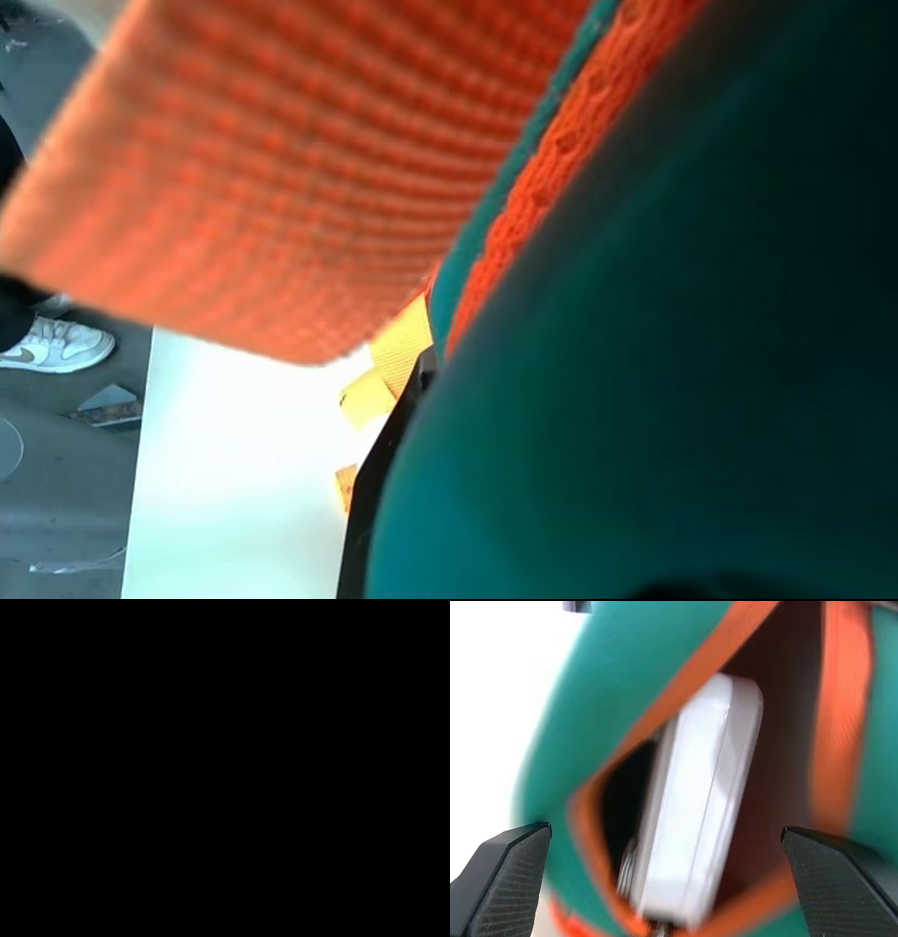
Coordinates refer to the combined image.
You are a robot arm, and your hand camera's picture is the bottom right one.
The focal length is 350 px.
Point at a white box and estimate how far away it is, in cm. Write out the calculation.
Location: (701, 804)
Edges: (656, 920), (729, 677)
Apparent size = √((729 − 656)² + (920 − 677)²) = 254 px
Actual size ≈ 7.6 cm
Depth = focal length × actual size ÷ apparent size = 350 × 7.6 ÷ 254 = 10.5 cm
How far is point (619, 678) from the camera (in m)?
0.08
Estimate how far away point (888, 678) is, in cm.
7.4
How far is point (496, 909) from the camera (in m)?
0.07
